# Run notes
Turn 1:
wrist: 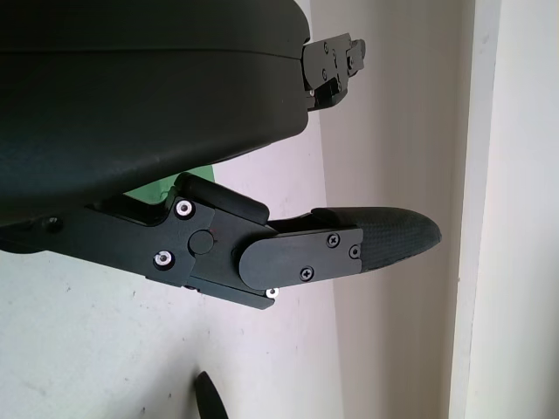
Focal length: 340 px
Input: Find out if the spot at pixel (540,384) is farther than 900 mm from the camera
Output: No
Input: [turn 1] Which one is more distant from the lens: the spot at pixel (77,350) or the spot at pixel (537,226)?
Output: The spot at pixel (537,226) is farther.
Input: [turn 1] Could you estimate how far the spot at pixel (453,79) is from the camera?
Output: 413 mm from the camera.
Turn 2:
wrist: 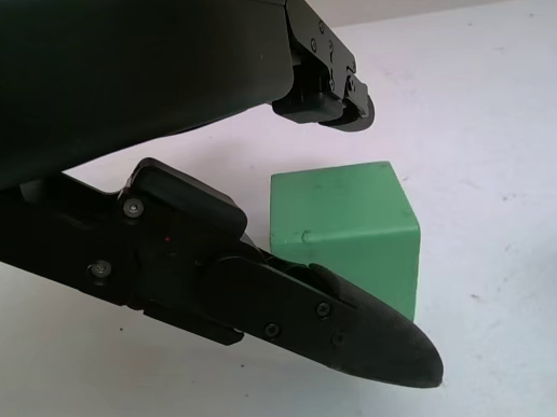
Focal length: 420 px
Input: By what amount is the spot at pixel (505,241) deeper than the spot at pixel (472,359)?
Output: Looks like 37 mm.
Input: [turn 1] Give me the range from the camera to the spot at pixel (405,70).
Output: Roughly 438 mm from the viewpoint.
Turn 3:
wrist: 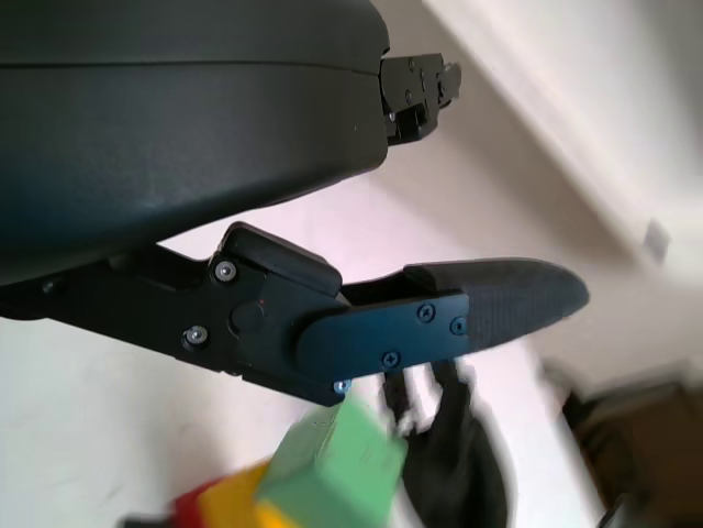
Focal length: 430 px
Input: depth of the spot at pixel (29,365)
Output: Close to 253 mm.
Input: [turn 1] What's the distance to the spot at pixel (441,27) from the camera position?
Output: It's 403 mm away.
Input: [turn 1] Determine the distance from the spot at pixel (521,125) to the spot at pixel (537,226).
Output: Straight line: 137 mm.
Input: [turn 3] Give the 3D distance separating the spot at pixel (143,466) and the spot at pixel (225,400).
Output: They're about 72 mm apart.
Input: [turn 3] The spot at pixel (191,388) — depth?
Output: It's 314 mm away.
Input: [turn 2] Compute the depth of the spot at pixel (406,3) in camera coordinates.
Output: 444 mm or so.
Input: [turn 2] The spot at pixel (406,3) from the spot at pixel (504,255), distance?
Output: Somewhere around 346 mm.
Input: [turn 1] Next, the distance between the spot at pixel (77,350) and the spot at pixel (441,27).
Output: roughly 471 mm
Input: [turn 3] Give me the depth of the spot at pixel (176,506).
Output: The camera is 268 mm from the spot at pixel (176,506).
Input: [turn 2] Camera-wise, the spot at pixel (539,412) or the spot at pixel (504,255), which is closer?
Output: The spot at pixel (539,412) sits closer.
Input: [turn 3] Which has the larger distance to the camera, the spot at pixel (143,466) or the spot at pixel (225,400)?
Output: Farther: the spot at pixel (225,400)
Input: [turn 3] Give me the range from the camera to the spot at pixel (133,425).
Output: Close to 277 mm.
